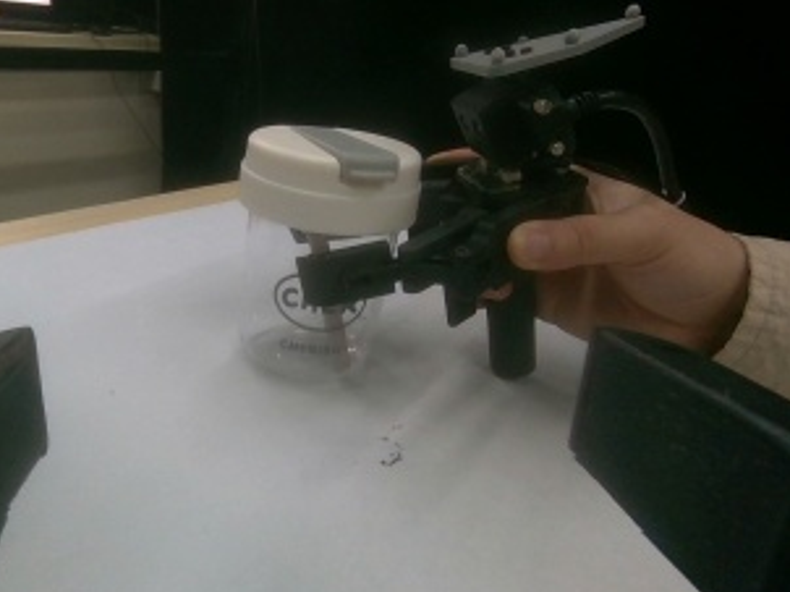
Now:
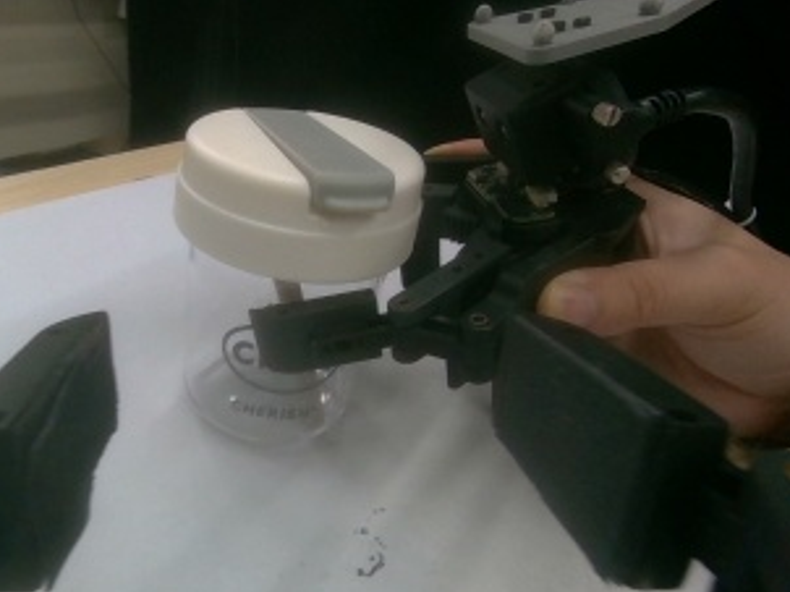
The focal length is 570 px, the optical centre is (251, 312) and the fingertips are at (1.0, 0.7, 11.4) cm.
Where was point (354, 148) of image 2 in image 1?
[369, 144]
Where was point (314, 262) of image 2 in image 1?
[343, 218]
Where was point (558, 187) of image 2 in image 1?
[521, 168]
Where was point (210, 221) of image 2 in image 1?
[267, 194]
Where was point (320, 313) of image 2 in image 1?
[349, 255]
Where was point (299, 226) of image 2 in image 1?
[332, 192]
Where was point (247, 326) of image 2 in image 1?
[293, 274]
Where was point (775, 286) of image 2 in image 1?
[681, 231]
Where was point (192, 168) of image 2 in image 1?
[255, 158]
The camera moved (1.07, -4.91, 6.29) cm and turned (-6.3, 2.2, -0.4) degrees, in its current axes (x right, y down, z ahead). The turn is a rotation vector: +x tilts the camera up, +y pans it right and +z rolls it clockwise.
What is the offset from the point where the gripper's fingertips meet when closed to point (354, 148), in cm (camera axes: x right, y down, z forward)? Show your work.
In image 1: (369, 144)
Lens distortion: small
With the camera's turn undone = (369, 144) rotated by (6.3, -2.2, 0.4) degrees = (352, 76)
Shift in y = 76 - 148 = -72 px
Pixels from centre = 76 - 312 = -236 px
Depth = (focal length * move down - pixels from centre * move ahead) / shift = (570 * (-4.91) - (-236) * 6.29) / (-72) = (-2798.7 - (-1484.44)) / (-72) = -1314.26 / (-72) = 18.3 cm
Right of the camera = (x - centre x) * depth / focal length = (354 - 251) * 18.3 / 570 = 3.3 cm
Down from the camera = (y - centre y) * depth / focal length = (148 - 312) * 18.3 / 570 = -5.3 cm
Offset = (right, down, depth) - fingertips = (3.3, -5.3, 18.3) - (1.0, 0.7, 11.4) = (2.3, -6.0, 6.9) cm
If I closed now, would that point be between the fingertips? no
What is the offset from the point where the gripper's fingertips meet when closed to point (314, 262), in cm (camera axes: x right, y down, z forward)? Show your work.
In image 1: (343, 218)
Lens distortion: small
With the camera's turn undone = (343, 218) rotated by (6.3, -2.2, 0.4) degrees = (324, 153)
Shift in y = 153 - 262 = -109 px
Pixels from centre = 153 - 312 = -159 px
Depth = (focal length * move down - pixels from centre * move ahead) / shift = (570 * (-4.91) - (-159) * 6.29) / (-109) = (-2798.7 - (-1000.11)) / (-109) = -1798.59 / (-109) = 16.5 cm
Right of the camera = (x - centre x) * depth / focal length = (314 - 251) * 16.5 / 570 = 1.8 cm
Down from the camera = (y - centre y) * depth / focal length = (262 - 312) * 16.5 / 570 = -1.4 cm
Offset = (right, down, depth) - fingertips = (1.8, -1.4, 16.5) - (1.0, 0.7, 11.4) = (0.8, -2.1, 5.1) cm
If I closed now, would that point be between the fingertips? no
